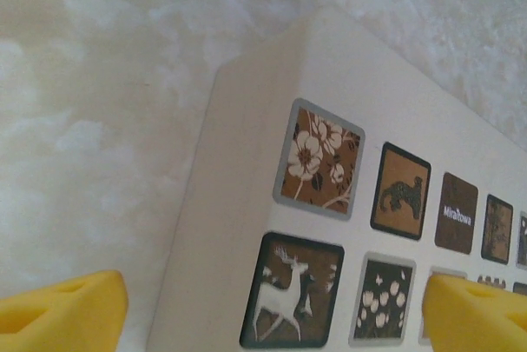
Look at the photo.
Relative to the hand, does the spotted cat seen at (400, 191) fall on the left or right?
Right!

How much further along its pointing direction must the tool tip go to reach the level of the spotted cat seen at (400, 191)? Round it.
Around 7 centimeters to go.

